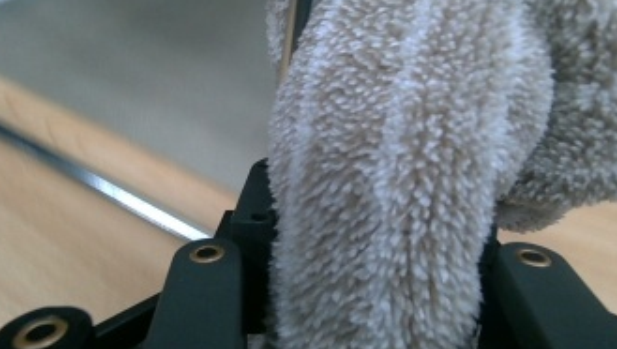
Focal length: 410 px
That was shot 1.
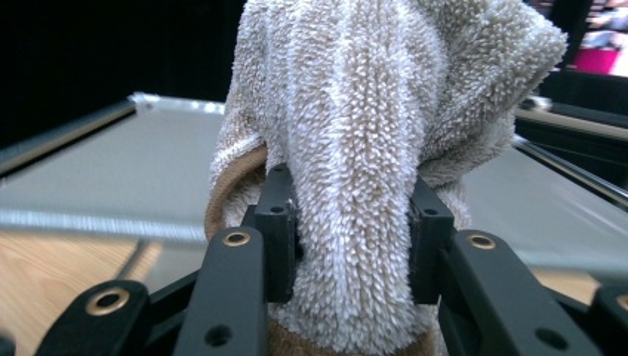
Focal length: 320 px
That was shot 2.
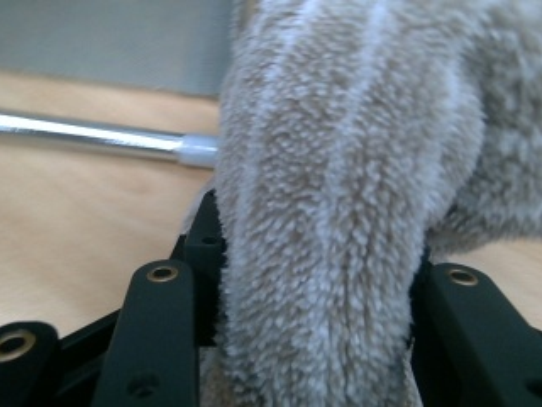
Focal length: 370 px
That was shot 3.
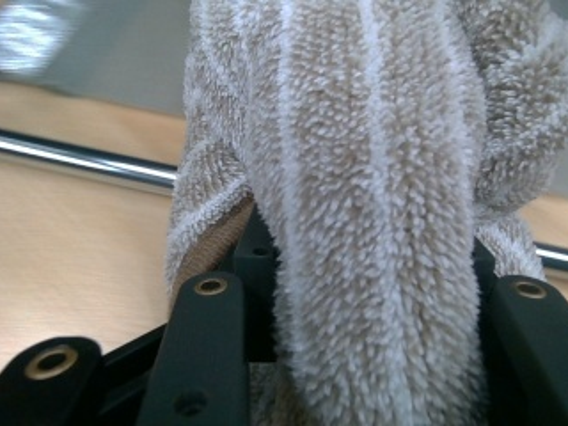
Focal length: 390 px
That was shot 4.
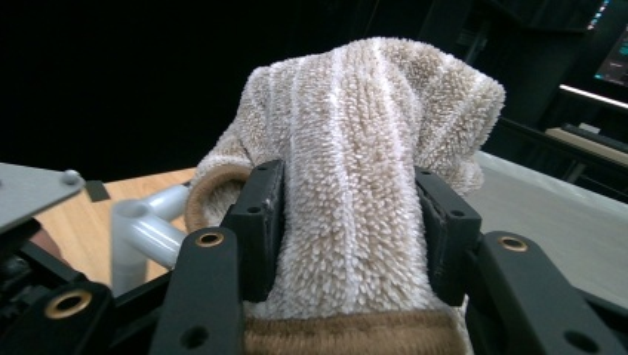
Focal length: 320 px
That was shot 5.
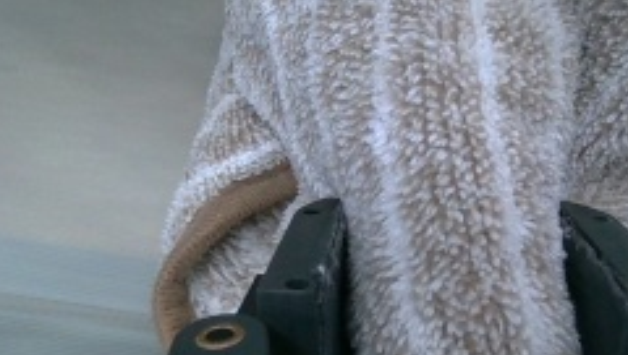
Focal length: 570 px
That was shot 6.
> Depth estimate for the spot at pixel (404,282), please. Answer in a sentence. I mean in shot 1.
The spot at pixel (404,282) is at a depth of 6.6 cm.
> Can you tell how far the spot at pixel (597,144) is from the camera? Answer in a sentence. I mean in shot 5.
The camera is separated from the spot at pixel (597,144) by 117.7 cm.
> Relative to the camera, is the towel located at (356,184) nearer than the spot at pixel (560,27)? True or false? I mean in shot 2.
true
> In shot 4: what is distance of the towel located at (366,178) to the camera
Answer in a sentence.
From the lens, the towel located at (366,178) is about 6.4 cm away.
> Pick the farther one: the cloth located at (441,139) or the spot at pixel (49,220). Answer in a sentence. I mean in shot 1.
Between the spot at pixel (49,220) and the cloth located at (441,139), the one that lies farther from the camera is the spot at pixel (49,220).
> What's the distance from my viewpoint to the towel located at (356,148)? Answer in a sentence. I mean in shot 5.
The z-distance from the camera to the towel located at (356,148) is 9.3 cm.
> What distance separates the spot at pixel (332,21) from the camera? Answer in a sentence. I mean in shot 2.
The range from the camera to the spot at pixel (332,21) is 8.7 cm.
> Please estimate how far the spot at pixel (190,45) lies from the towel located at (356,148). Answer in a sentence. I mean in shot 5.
In the real scene, the spot at pixel (190,45) and the towel located at (356,148) are separated by 117.7 cm, point to point.
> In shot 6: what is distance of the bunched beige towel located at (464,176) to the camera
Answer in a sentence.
The distance between the lens and the bunched beige towel located at (464,176) is 8.1 cm.
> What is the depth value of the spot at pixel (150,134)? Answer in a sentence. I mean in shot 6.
Measured from the camera, the spot at pixel (150,134) is 17.2 cm away.
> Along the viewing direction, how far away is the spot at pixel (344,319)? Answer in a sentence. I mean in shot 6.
The estimated depth of the spot at pixel (344,319) from the camera is 8.3 cm.
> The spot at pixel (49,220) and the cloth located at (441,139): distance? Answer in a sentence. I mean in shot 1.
The segment joining the spot at pixel (49,220) and the cloth located at (441,139) has a length of 18.0 cm.
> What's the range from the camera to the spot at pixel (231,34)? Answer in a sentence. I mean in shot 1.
The depth at the spot at pixel (231,34) is 28.7 cm.
